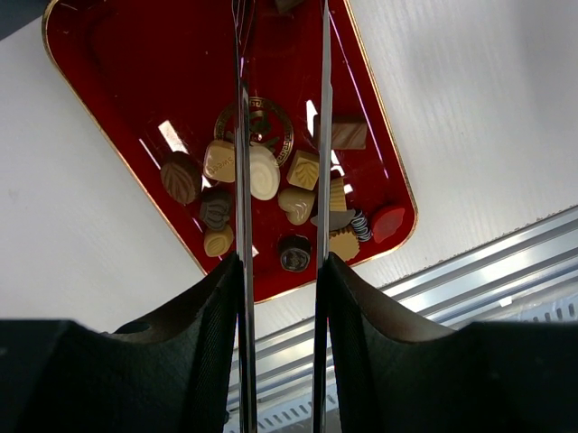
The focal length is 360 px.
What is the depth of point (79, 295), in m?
0.305
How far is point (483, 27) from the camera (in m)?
0.222
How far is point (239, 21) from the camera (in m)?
0.213
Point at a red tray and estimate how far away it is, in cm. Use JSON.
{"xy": [149, 65], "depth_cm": 22.2}
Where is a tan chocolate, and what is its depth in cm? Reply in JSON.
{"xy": [303, 170], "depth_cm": 24.3}
